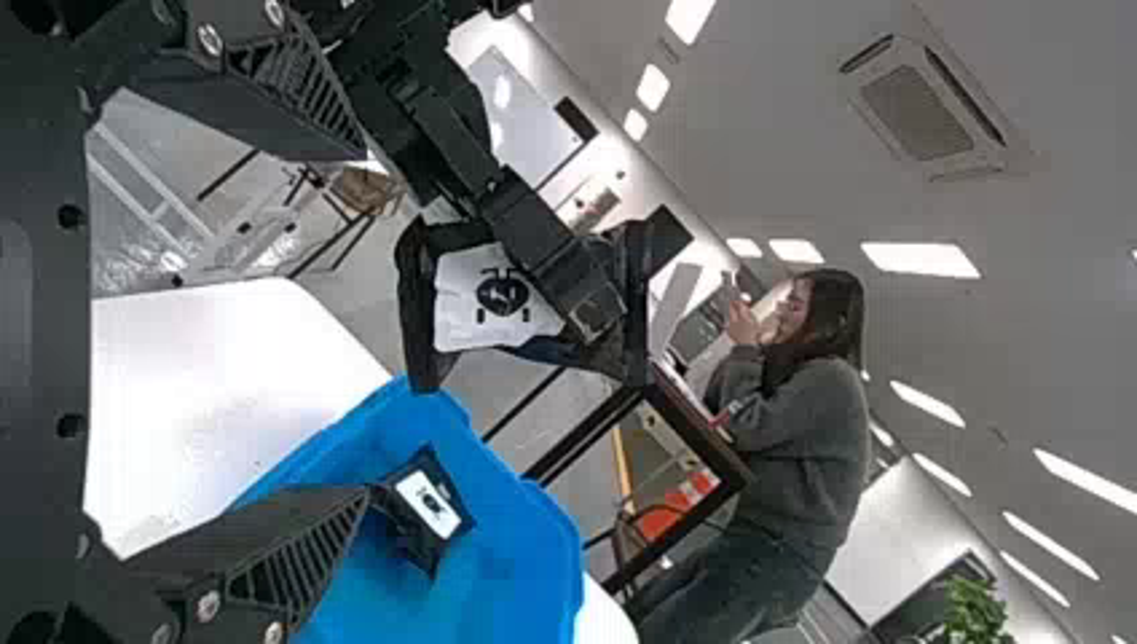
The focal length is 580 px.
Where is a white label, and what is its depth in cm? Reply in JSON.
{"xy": [419, 492], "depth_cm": 48.1}
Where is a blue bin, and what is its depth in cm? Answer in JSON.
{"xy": [502, 597], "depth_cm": 51.0}
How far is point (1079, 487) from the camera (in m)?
4.394
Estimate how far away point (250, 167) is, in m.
3.029
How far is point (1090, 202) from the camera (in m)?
2.451
